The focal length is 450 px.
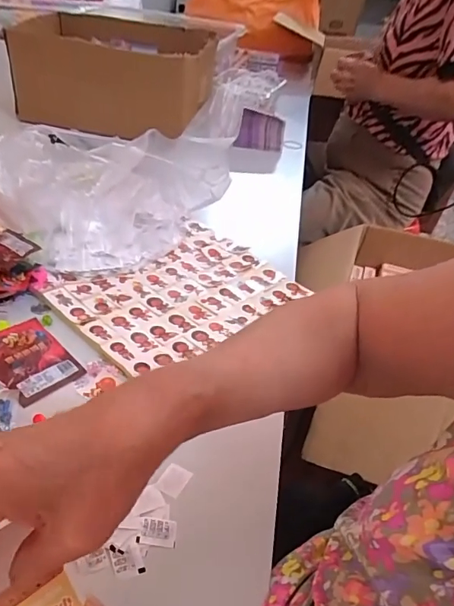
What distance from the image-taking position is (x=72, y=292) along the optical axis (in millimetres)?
553

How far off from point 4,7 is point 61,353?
1.414 metres

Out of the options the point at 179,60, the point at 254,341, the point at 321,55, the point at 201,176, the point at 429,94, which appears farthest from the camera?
the point at 321,55

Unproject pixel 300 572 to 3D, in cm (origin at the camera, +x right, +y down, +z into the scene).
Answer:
(5.4, 20.3, 30.6)

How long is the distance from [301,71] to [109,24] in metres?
0.870

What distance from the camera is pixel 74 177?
54.1cm

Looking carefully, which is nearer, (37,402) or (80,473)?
(80,473)

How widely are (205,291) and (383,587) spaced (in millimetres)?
427

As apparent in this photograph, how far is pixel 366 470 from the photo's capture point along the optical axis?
581 mm

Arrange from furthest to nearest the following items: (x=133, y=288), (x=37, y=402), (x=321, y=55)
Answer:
(x=321, y=55) → (x=133, y=288) → (x=37, y=402)

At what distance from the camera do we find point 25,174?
54.1 cm

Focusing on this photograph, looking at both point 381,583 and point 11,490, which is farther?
point 381,583

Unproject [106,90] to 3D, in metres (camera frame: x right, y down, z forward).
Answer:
(-0.260, -0.410, 1.005)

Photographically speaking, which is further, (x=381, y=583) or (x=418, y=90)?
(x=418, y=90)

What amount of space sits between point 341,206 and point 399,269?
0.340 meters

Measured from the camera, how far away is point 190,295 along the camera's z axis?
0.589 meters

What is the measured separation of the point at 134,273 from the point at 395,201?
0.838m

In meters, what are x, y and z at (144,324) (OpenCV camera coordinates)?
(-0.102, 0.032, 0.528)

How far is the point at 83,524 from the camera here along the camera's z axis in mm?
164

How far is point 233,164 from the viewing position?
990 millimetres

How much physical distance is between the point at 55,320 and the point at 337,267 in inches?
22.74

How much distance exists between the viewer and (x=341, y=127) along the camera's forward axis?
1273mm

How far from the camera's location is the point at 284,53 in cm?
173.6
